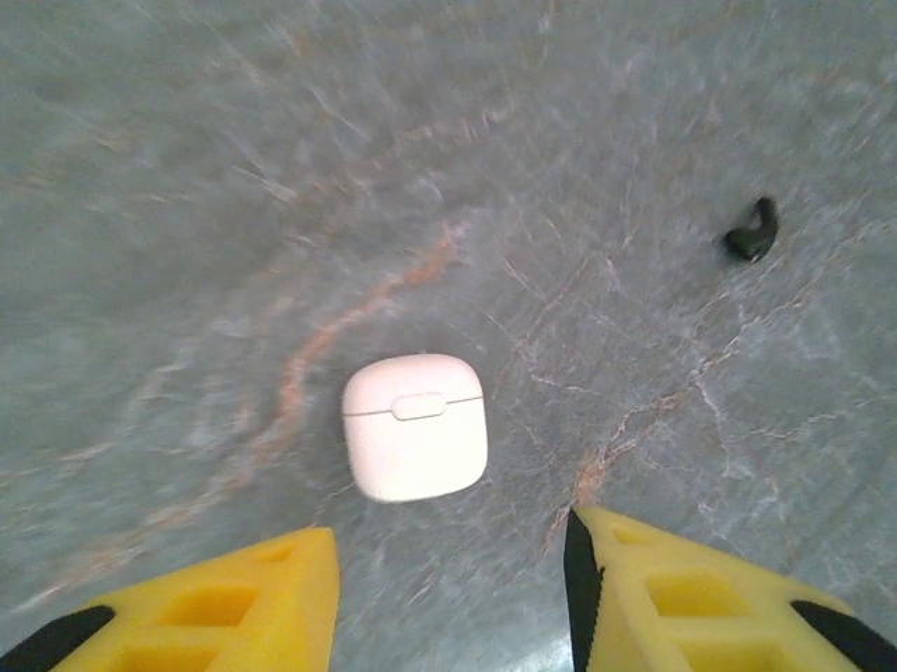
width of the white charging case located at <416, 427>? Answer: approx. 5 cm
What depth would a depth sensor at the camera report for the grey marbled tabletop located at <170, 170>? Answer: approx. 18 cm
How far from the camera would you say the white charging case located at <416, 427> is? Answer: approx. 17 cm
